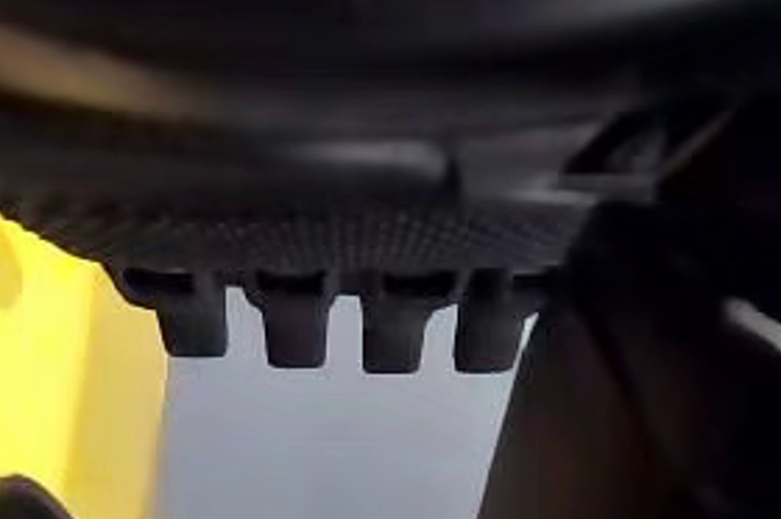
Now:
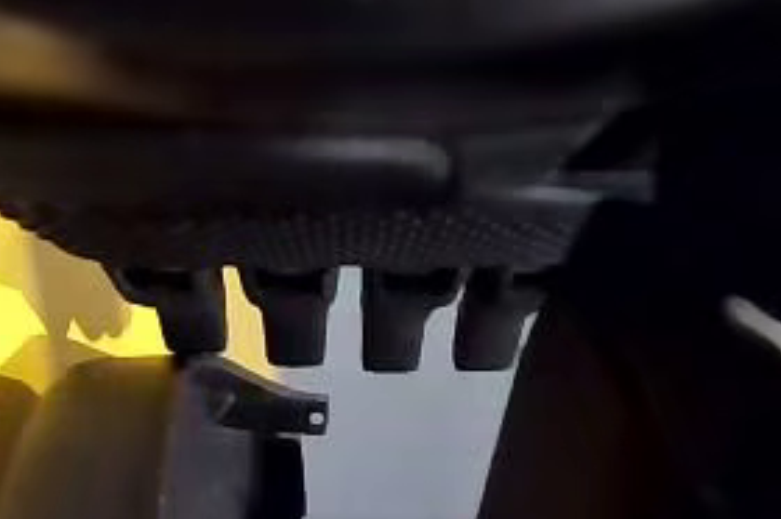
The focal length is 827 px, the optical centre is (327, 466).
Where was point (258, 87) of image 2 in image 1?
on the gripper
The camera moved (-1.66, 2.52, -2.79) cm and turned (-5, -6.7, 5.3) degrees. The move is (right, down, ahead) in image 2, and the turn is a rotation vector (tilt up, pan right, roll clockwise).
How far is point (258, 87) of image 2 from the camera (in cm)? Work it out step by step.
In image 1: it moves with the camera, so can't triangulate
Depth by eye ≈ 4.8 cm
